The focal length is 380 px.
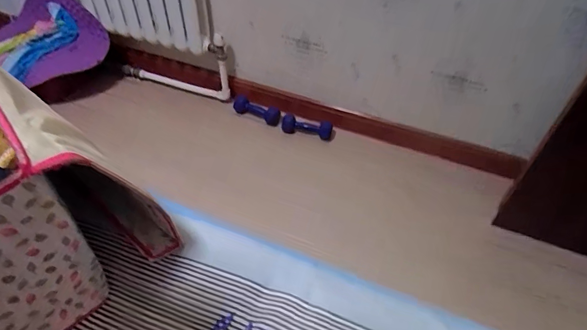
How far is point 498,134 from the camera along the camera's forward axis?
1554mm

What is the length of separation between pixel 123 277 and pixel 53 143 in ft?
0.732

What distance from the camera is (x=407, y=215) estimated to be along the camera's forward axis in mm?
1447

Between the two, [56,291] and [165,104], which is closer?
[56,291]

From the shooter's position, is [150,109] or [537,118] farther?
[150,109]

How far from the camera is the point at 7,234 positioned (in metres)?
0.308

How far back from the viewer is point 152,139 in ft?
6.207

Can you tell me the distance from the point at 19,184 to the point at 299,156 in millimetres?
1337

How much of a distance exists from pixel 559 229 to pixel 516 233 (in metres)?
0.126

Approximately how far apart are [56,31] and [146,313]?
1.697 m

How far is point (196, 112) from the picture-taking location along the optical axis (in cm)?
180.6

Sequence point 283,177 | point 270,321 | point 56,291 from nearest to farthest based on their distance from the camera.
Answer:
point 56,291, point 270,321, point 283,177

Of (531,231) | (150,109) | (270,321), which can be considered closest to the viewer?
(270,321)

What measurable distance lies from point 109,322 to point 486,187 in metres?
1.333

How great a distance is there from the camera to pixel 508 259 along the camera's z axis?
126.9cm

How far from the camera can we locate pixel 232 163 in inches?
70.37

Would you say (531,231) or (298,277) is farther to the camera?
(531,231)

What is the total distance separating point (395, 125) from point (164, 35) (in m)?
1.013

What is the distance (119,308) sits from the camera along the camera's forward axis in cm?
46.3

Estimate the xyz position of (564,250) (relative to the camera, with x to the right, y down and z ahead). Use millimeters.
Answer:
(875, 275, 1226)

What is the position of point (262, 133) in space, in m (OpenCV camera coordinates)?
(-0.136, -0.139, 1.681)

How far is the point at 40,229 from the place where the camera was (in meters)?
0.337

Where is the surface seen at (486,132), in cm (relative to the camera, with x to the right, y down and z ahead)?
(78.3, -13.1, 154.6)
